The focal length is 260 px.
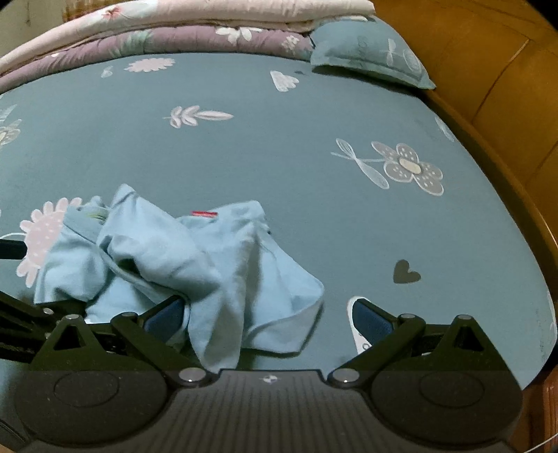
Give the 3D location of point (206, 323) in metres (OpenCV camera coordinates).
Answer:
(-0.036, 0.048, 0.136)

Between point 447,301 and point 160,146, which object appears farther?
point 160,146

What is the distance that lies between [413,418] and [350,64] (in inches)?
32.80

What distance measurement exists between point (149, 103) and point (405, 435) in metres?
0.56

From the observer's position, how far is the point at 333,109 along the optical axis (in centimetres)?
49.7

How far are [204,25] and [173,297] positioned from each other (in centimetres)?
88.5

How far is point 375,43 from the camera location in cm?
58.6

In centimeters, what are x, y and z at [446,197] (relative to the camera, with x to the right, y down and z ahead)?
(31.8, -7.3, 38.6)

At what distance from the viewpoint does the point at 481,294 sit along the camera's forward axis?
0.908 feet

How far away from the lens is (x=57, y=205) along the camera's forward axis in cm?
25.8

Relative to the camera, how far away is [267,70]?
0.59 metres

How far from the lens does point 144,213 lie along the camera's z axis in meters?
0.14

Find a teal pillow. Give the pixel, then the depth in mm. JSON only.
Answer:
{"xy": [370, 52], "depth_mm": 595}

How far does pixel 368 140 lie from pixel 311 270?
321 millimetres

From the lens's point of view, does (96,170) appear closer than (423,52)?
Yes

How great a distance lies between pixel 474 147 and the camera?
519 millimetres

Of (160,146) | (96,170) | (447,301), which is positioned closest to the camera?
(447,301)

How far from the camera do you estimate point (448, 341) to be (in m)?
0.06
